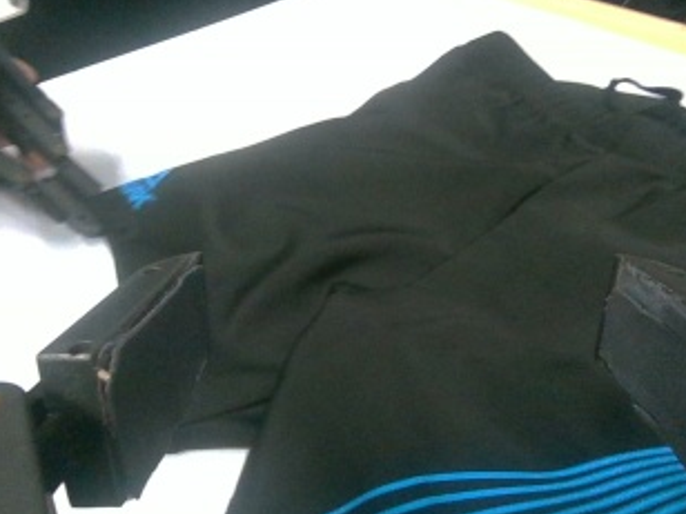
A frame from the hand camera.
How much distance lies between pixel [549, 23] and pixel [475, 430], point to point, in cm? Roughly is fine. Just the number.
38
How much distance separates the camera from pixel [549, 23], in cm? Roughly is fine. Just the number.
41
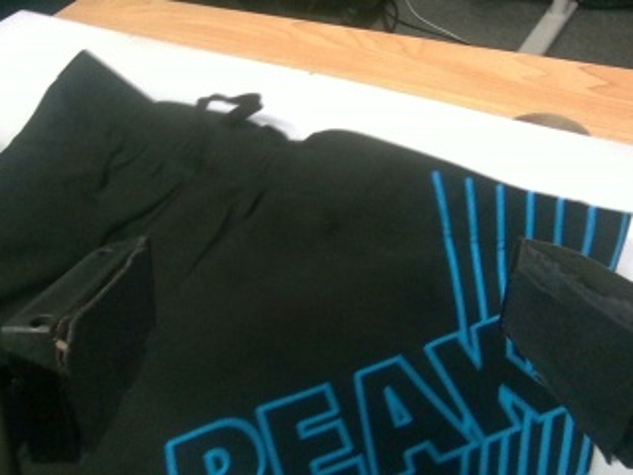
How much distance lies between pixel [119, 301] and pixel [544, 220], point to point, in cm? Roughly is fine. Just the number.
17
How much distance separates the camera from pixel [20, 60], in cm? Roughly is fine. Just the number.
38
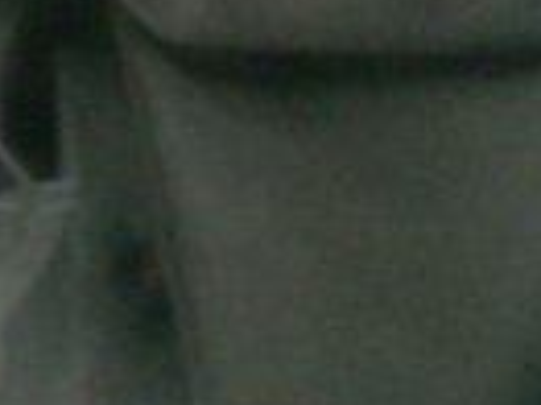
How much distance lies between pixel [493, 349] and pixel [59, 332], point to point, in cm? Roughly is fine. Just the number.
4
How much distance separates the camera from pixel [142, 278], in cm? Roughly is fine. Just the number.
10
